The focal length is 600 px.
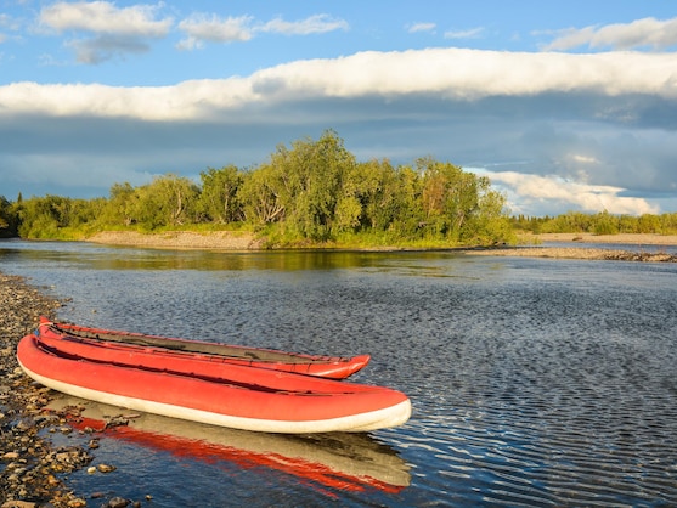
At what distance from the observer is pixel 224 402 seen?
46.4ft

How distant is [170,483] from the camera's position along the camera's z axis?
1159cm

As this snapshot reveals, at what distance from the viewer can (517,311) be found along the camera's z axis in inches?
1405

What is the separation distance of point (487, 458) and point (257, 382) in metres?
5.74

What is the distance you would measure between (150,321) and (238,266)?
39.3 m

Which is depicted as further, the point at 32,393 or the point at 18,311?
the point at 18,311

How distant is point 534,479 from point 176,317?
23.2 metres

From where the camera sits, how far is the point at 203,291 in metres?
44.0

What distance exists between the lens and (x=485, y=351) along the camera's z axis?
24.2m

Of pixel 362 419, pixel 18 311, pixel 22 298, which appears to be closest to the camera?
pixel 362 419

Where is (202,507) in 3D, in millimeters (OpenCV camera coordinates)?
(-2395, 4461, 10623)

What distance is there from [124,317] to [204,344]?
46.7 ft

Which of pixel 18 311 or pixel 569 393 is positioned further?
pixel 18 311

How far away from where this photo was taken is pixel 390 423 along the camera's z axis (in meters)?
13.2

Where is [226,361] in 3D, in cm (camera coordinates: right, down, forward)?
(-303, 292, 1637)

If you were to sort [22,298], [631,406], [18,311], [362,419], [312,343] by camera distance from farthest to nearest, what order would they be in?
[22,298] → [18,311] → [312,343] → [631,406] → [362,419]

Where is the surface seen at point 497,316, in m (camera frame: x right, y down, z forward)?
(8.90, 3.51, 33.72)

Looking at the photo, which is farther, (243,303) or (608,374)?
(243,303)

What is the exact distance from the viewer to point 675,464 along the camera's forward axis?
41.4ft

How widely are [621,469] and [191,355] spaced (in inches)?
428

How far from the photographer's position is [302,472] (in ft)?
40.3

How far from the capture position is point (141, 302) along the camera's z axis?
123 feet

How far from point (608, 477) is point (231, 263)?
66.9 metres
